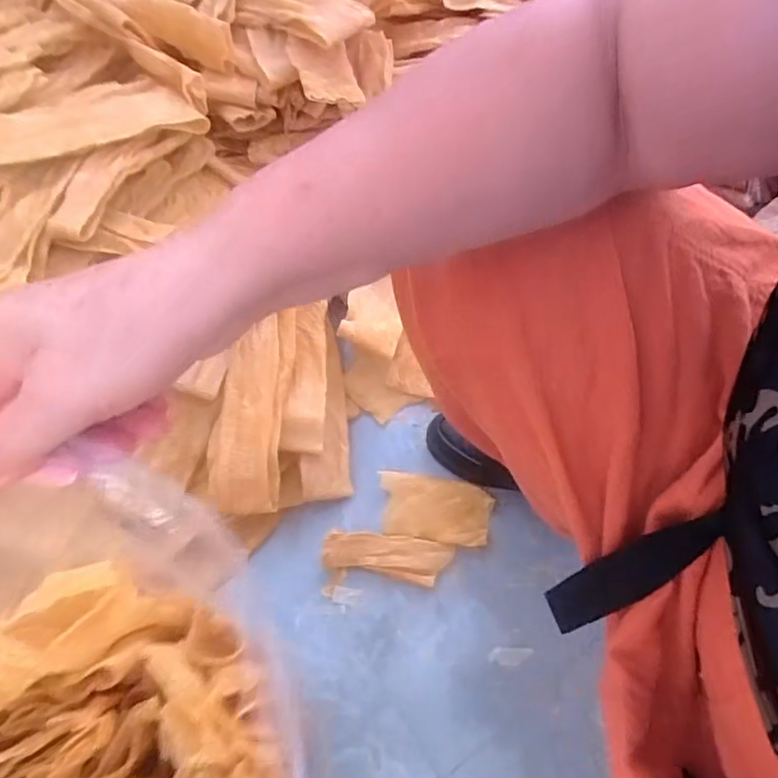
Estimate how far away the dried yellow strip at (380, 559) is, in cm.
65.9
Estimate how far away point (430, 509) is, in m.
0.684
